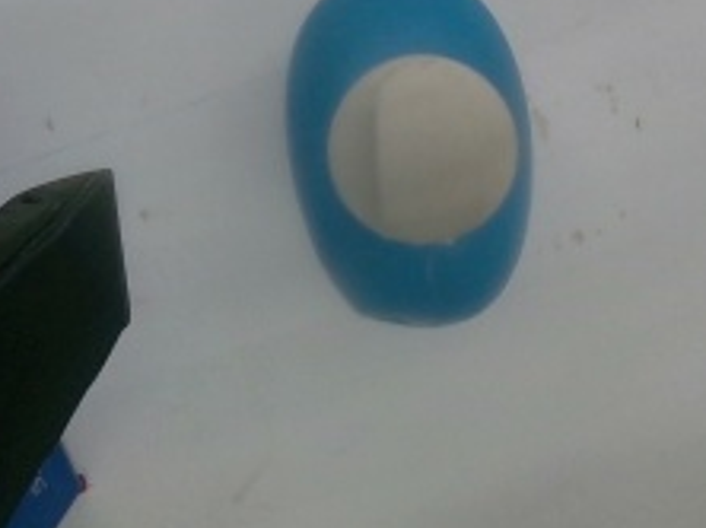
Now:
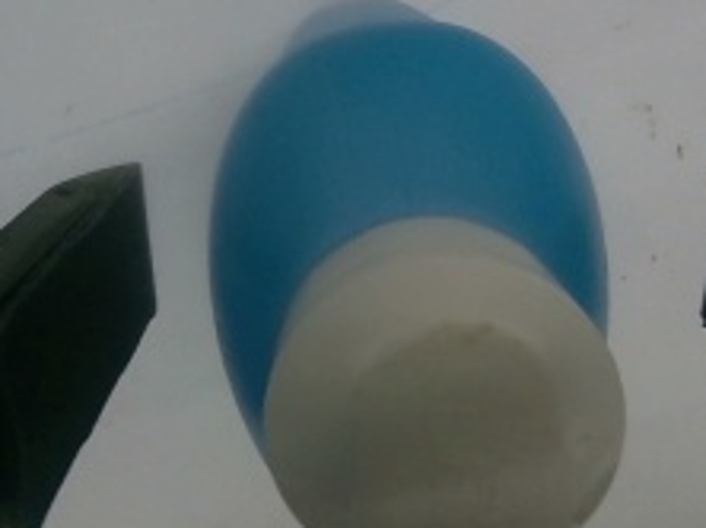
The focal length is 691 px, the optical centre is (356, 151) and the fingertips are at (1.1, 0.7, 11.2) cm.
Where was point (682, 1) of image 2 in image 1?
[629, 0]
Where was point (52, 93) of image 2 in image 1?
[131, 88]
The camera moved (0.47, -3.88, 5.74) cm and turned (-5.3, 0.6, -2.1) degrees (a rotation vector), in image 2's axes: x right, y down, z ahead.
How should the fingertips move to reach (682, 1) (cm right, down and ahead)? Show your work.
Match in image 1: (629, 0)
Lens distortion: small
With the camera's turn undone = (629, 0) rotated by (5.3, -0.6, 2.1) degrees = (634, -57)
Shift in y = -57 - 1 = -58 px
Pixels from centre = -57 - 151 = -208 px
Depth = (focal length * move down - pixels from centre * move ahead) / shift = (691 * (-3.88) - (-208) * 5.74) / (-58) = (-2681.08 - (-1193.92)) / (-58) = -1487.16 / (-58) = 25.6 cm
Right of the camera = (x - centre x) * depth / focal length = (682 - 356) * 25.6 / 691 = 12.1 cm
Down from the camera = (y - centre y) * depth / focal length = (1 - 151) * 25.6 / 691 = -5.6 cm
Offset = (right, down, depth) - fingertips = (12.1, -5.6, 25.6) - (1.1, 0.7, 11.2) = (11.0, -6.3, 14.4) cm
Is that point where the fingertips would close? no
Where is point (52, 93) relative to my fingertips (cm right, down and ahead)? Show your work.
Match in image 1: (131, 88)
Lens distortion: small
With the camera's turn undone = (131, 88) rotated by (5.3, -0.6, 2.1) degrees = (124, 14)
Shift in y = 14 - 93 = -79 px
Pixels from centre = 14 - 151 = -137 px
Depth = (focal length * move down - pixels from centre * move ahead) / shift = (691 * (-3.88) - (-137) * 5.74) / (-79) = (-2681.08 - (-786.38)) / (-79) = -1894.7 / (-79) = 24.0 cm
Right of the camera = (x - centre x) * depth / focal length = (52 - 356) * 24.0 / 691 = -10.6 cm
Down from the camera = (y - centre y) * depth / focal length = (93 - 151) * 24.0 / 691 = -2.0 cm
Offset = (right, down, depth) - fingertips = (-10.6, -2.0, 24.0) - (1.1, 0.7, 11.2) = (-11.7, -2.7, 12.8) cm
Is that point where the fingertips would close? no
